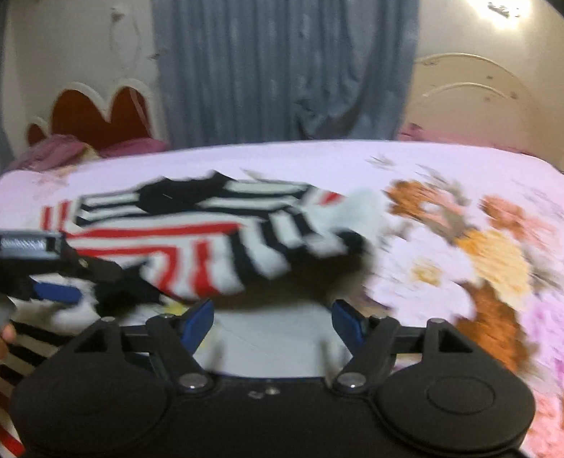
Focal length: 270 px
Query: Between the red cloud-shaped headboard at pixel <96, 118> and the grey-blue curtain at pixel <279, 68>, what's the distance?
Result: 1.317 m
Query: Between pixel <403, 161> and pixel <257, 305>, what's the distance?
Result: 0.402 m
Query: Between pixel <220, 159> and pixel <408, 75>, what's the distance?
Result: 1.263 m
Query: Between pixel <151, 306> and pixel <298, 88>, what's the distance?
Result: 1.432 m
